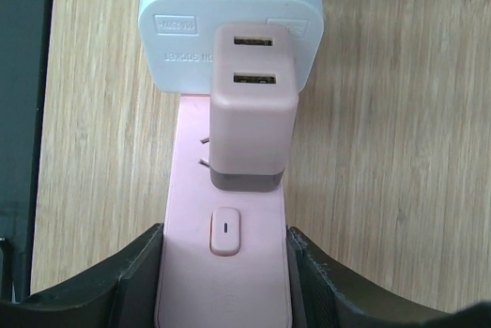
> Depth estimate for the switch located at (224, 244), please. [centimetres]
12.6
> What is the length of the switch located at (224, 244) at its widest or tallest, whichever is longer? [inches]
0.7
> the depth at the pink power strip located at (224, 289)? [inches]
4.7
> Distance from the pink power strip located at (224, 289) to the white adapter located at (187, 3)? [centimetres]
9.2
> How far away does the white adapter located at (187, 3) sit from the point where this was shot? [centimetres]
11.4
